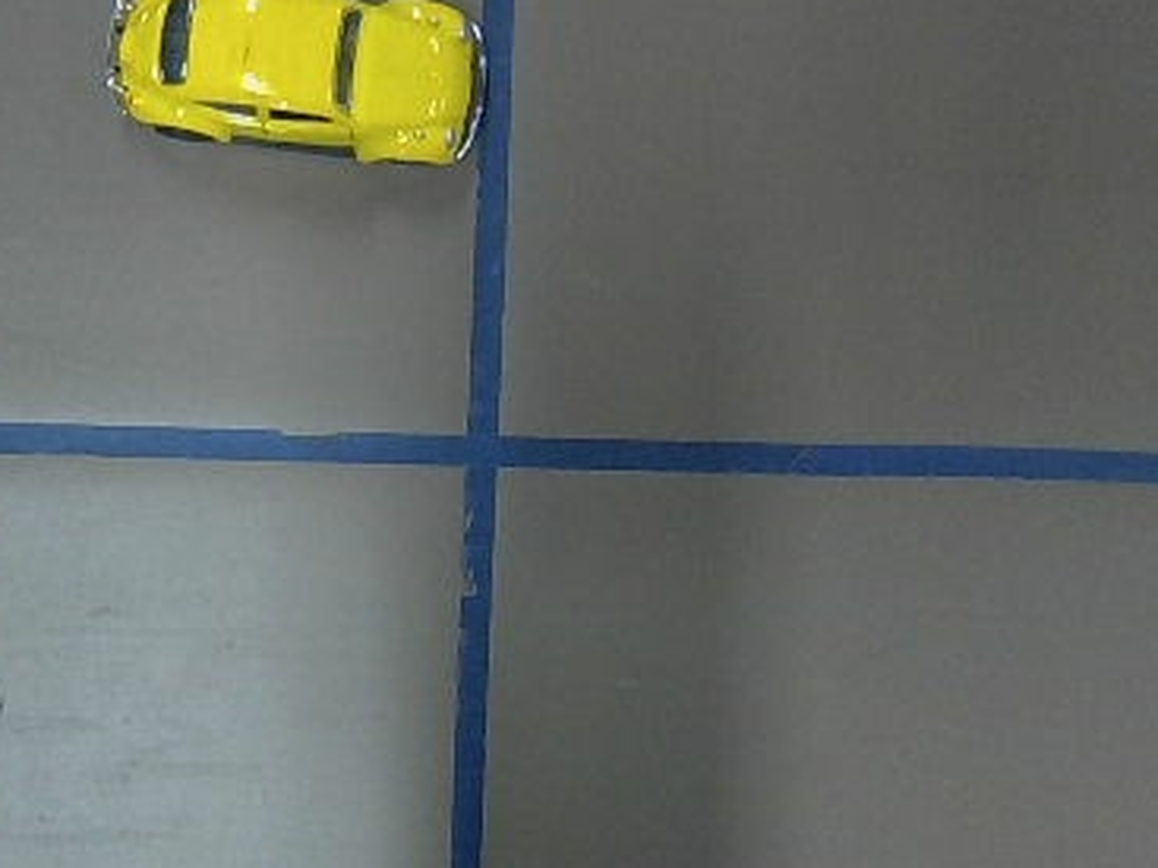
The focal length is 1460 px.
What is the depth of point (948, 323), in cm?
46.2
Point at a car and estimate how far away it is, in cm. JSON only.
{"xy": [225, 61], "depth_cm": 42.3}
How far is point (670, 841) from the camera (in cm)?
47.8
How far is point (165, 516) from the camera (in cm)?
46.7
